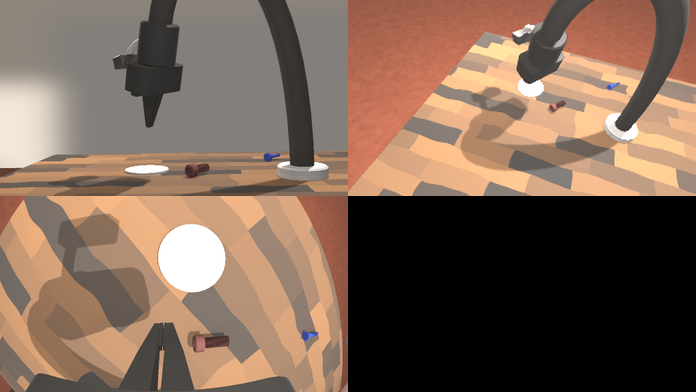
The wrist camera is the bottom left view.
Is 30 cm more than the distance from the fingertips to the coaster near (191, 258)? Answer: Yes
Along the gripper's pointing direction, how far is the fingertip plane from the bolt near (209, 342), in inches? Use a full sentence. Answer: Projected onto the approach axis, the distance from the fingertips to the bolt near (209, 342) comes to 2.5 in.
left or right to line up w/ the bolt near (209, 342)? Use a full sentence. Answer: Compared with the jaws, the bolt near (209, 342) is off to the right.
